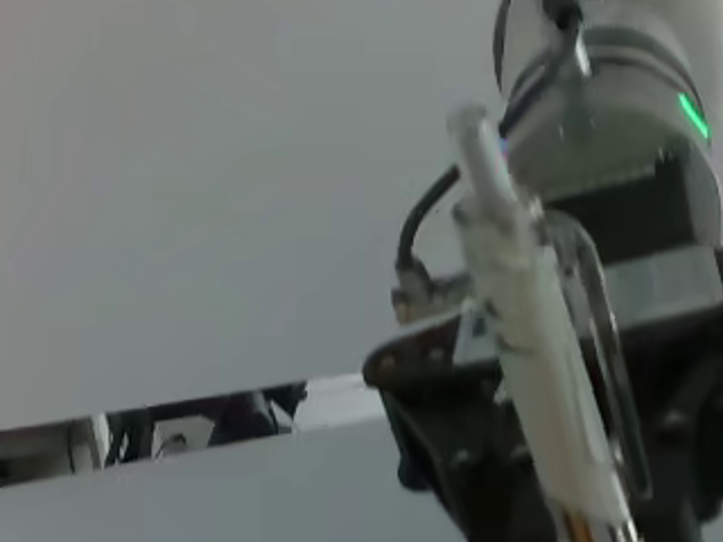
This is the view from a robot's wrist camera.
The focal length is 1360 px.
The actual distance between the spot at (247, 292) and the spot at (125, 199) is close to 0.100 metres.
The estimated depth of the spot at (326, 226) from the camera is 0.881 metres.
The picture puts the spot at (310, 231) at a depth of 0.881 metres.
